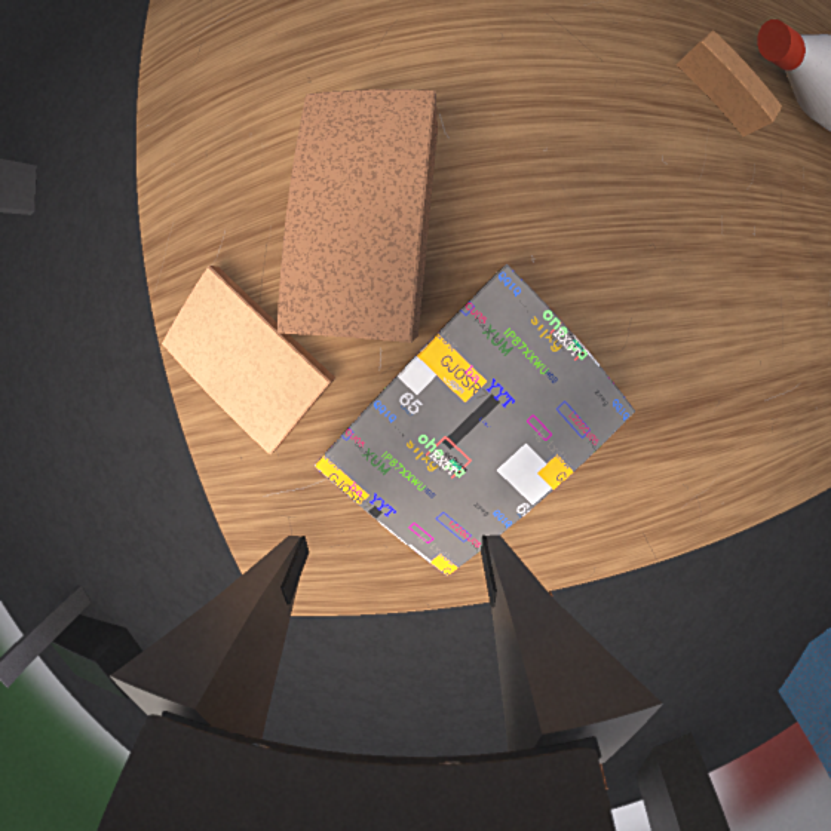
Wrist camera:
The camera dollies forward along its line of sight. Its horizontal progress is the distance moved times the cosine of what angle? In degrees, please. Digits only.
74
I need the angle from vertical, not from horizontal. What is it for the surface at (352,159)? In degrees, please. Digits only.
90
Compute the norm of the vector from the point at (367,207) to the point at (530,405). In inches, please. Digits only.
4
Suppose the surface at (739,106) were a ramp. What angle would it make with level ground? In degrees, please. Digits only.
90
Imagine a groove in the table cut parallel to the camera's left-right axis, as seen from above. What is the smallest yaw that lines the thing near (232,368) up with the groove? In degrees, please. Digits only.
43
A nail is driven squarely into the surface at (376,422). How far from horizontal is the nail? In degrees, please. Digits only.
90
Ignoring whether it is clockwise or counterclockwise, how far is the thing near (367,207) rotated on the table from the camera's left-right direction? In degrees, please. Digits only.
85
